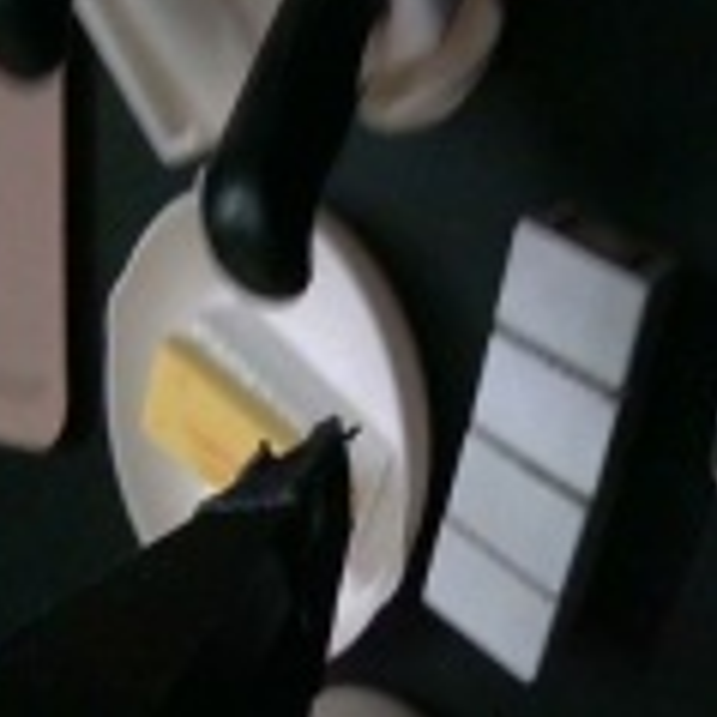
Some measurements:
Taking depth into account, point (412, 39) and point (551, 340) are 87 millimeters apart.
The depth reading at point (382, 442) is 290 millimeters.
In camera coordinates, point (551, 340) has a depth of 236 millimeters.
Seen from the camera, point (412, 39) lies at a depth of 168 millimeters.
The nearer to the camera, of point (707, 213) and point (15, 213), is point (707, 213).
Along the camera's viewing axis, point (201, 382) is 300 millimeters out.
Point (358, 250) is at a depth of 291 millimeters.
